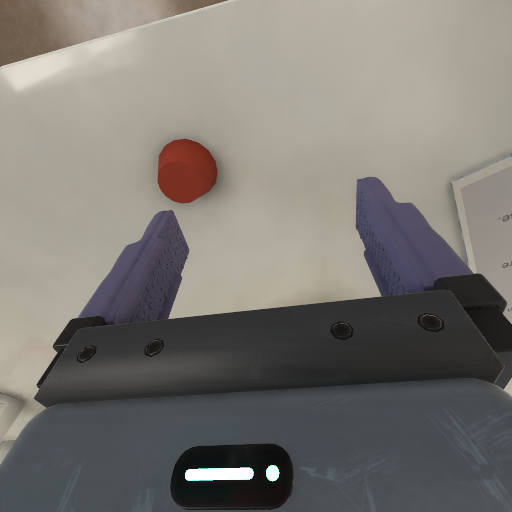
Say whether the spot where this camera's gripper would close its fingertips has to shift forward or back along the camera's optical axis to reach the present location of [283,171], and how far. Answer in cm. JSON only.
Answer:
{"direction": "forward", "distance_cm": 8.2}

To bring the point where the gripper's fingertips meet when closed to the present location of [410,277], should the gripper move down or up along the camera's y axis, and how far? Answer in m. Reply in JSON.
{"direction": "down", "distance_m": 0.027}

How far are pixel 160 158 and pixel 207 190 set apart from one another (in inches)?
1.70

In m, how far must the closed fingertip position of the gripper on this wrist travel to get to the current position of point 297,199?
0.107

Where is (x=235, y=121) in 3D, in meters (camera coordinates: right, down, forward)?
(-0.015, -0.101, 0.212)

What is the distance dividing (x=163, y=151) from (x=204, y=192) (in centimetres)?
4.4

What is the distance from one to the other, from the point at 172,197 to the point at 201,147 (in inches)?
1.80

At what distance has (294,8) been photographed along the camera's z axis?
171mm

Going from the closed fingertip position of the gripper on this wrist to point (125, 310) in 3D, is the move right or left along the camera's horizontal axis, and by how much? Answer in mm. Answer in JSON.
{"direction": "left", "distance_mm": 49}

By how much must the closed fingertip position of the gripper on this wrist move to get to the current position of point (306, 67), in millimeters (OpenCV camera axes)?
(29, -107, 37)

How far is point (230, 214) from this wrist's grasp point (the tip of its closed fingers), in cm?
11.4

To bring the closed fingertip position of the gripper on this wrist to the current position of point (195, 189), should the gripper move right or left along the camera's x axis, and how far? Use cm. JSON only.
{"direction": "left", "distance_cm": 5.2}

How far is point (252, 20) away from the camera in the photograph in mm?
175

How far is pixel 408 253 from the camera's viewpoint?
8.9 centimetres

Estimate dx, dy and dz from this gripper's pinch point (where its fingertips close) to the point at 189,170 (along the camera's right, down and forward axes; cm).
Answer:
(-5.4, -4.3, 5.5)

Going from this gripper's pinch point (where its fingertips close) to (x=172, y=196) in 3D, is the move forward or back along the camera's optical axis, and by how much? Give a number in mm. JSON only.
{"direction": "forward", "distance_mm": 69}

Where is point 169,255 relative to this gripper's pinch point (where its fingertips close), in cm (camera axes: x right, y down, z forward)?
(-4.7, 2.0, -1.4)

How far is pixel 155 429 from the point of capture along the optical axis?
51 millimetres

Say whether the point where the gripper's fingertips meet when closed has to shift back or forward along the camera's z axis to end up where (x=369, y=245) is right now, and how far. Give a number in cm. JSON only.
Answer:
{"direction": "back", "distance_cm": 2.3}

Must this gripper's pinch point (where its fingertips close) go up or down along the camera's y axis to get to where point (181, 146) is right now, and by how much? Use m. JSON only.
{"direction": "up", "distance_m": 0.063}
